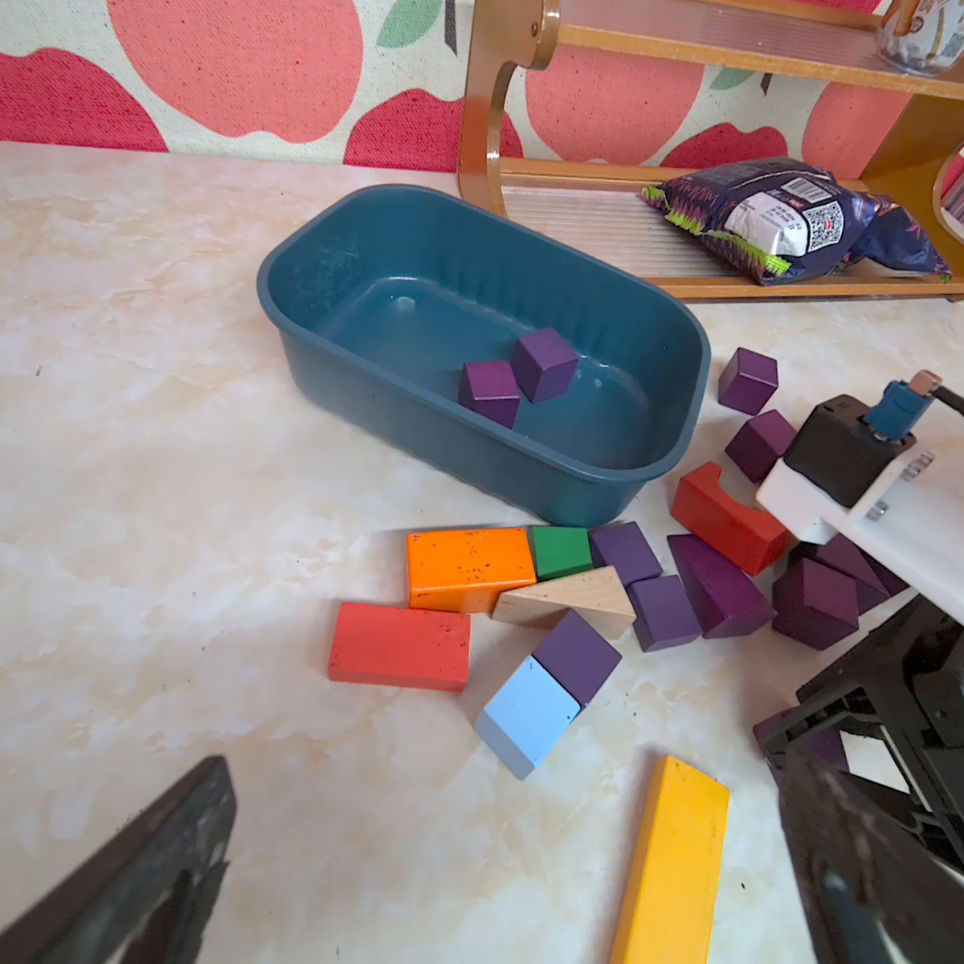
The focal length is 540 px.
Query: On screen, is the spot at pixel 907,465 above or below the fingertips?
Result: In the image, the spot at pixel 907,465 is above the fingertips.
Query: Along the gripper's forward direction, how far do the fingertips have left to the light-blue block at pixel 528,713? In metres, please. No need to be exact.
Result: Roughly 0.09 metres ahead of the tips.
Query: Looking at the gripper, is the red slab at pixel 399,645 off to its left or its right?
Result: Looks like left.
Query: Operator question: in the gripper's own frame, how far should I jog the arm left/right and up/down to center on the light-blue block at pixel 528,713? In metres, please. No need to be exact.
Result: Go 0.01 metres right and 0.09 metres down.
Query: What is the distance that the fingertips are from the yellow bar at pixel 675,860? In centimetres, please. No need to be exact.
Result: Estimated at 16 centimetres.
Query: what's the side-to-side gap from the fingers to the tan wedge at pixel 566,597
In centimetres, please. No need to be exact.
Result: Estimate: 3 centimetres right.
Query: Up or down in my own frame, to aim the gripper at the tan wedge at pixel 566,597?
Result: You'd move down.
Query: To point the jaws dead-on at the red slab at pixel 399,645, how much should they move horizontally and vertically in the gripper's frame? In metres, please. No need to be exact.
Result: Move the gripper 0.04 metres left and 0.08 metres down.
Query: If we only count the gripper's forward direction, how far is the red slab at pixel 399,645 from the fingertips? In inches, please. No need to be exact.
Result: 5 inches or so.
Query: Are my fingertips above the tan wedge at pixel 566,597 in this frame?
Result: No.
